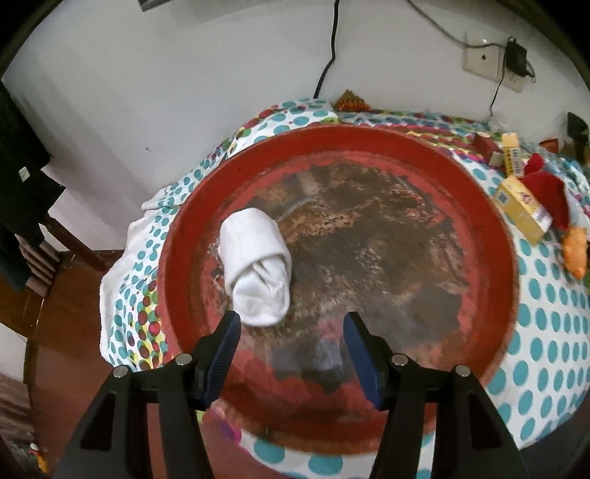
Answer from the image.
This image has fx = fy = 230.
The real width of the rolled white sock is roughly 2 inches.
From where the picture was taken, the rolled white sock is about 6 inches away.
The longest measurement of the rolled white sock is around 3 inches.
